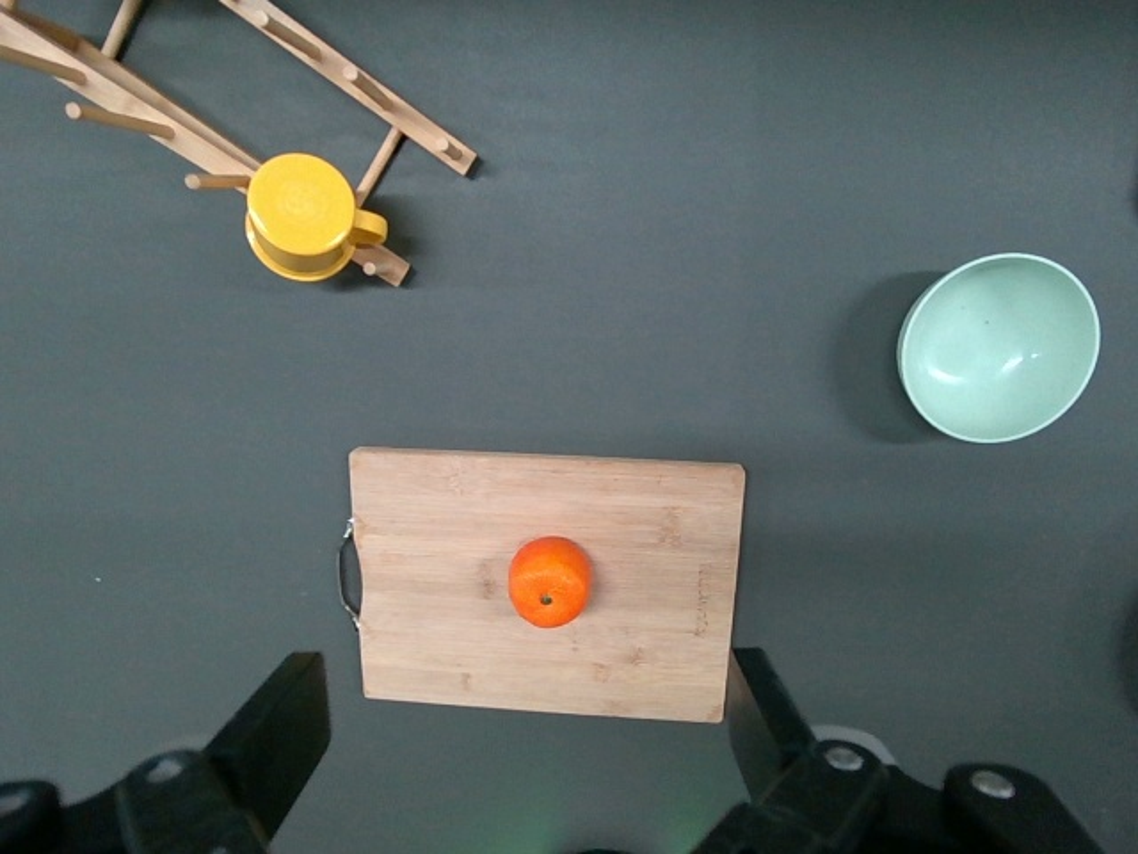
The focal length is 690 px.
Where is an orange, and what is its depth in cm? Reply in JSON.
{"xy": [552, 570], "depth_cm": 54.0}
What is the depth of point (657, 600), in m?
0.592
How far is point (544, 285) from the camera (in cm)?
55.1
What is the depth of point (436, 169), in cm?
53.7
